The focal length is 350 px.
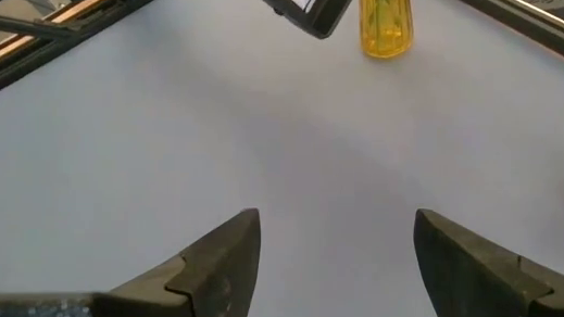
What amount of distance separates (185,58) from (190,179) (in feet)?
0.759

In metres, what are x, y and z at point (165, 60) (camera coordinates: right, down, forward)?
(-0.184, -0.157, 0.576)

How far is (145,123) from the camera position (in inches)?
20.05

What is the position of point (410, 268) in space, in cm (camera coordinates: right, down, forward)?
(11.3, 9.7, 30.0)

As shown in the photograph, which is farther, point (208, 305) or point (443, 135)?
point (443, 135)

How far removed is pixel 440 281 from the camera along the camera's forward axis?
85 millimetres

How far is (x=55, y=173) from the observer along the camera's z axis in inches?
19.96

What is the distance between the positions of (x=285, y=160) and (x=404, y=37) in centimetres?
20.6

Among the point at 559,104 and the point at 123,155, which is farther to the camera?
the point at 123,155

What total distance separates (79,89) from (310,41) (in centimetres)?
39.0

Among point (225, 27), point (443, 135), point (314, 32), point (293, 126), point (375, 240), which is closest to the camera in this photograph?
point (314, 32)

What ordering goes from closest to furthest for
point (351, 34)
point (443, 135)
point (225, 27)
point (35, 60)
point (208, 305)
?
point (208, 305) → point (443, 135) → point (351, 34) → point (225, 27) → point (35, 60)

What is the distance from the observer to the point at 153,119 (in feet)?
1.663

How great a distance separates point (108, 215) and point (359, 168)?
1.004 feet

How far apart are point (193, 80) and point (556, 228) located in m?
0.472

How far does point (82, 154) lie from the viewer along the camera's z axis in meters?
0.512

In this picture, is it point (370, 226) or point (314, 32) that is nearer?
point (314, 32)

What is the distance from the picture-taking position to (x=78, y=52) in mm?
667

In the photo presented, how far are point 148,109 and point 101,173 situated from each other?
111 millimetres

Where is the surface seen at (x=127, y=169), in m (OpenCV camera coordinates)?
(-0.200, 0.015, 0.470)

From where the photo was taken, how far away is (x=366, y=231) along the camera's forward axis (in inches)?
13.01

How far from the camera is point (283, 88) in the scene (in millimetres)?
466

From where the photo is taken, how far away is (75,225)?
1.460ft
